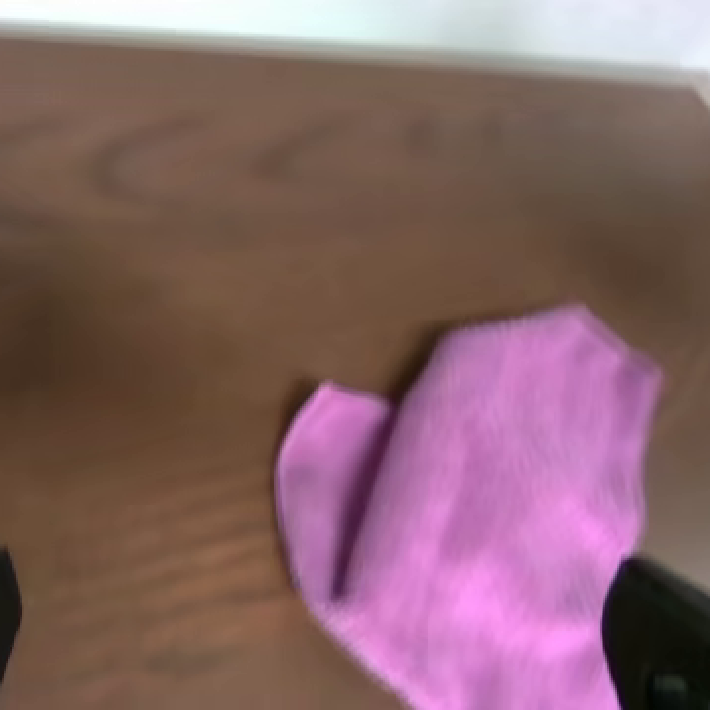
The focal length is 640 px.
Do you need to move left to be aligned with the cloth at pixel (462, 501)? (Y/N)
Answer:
N.
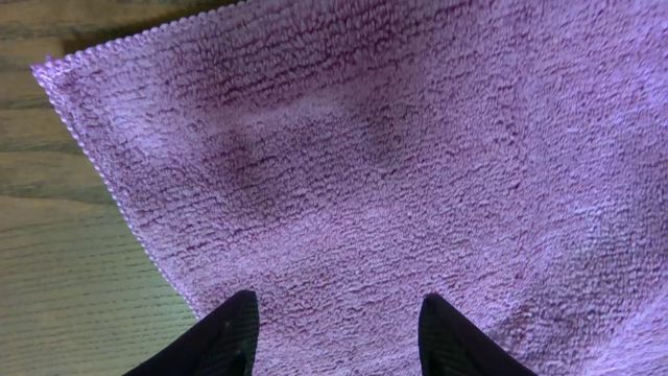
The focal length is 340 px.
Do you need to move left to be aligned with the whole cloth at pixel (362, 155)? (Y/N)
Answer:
N.
